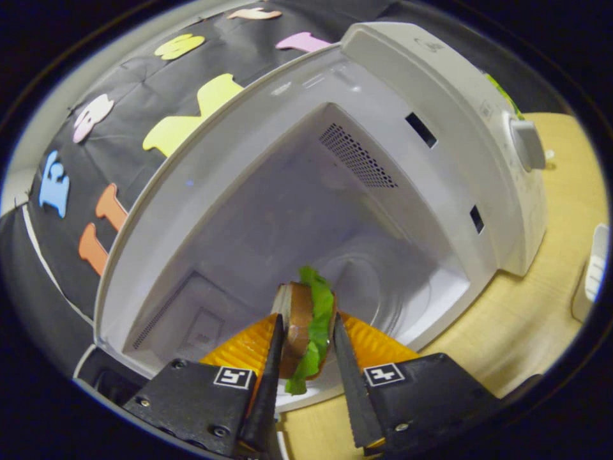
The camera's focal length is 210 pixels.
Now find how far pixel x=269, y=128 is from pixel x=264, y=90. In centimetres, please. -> It's about 2.1 centimetres.
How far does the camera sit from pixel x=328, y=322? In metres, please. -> Roughly 0.118 metres.
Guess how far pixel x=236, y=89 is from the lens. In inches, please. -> It's 16.5 inches away.
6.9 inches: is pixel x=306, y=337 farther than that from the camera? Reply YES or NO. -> NO.
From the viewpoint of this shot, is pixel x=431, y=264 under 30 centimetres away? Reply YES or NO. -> YES.
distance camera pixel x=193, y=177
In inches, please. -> Roughly 2.7 inches from the viewpoint.
